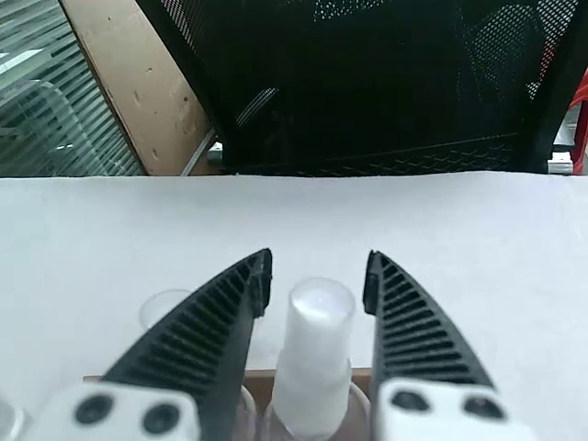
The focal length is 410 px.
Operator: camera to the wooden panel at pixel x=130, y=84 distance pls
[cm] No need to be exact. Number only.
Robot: 106
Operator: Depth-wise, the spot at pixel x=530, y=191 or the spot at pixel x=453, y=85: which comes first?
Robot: spot at pixel x=530, y=191
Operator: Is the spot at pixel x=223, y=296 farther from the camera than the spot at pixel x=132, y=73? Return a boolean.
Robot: false
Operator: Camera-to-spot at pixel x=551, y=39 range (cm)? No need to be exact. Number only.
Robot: 43
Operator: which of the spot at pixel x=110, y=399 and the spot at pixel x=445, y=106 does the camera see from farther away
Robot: spot at pixel x=445, y=106
